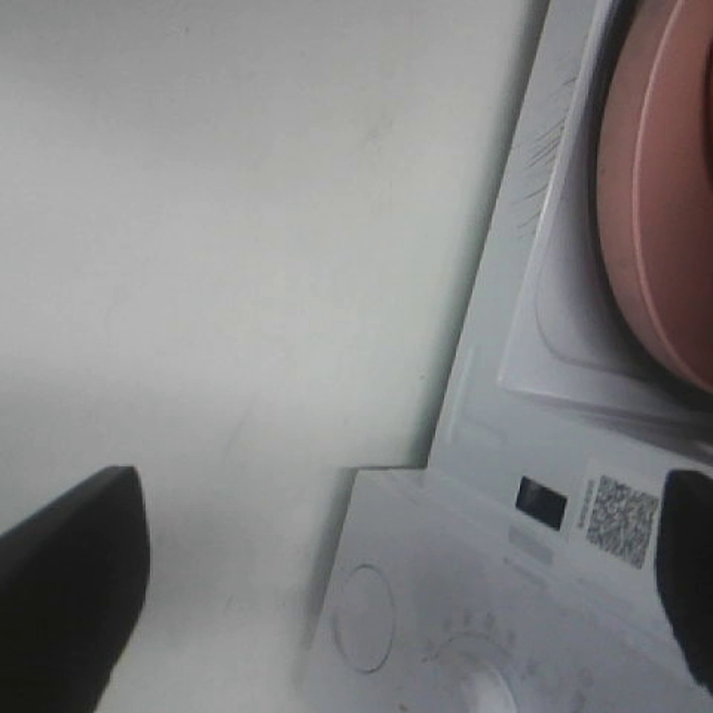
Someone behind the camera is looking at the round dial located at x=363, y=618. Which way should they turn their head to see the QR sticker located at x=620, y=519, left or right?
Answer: right
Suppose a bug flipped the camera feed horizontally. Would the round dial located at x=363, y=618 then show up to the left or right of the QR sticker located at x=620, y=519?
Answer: right
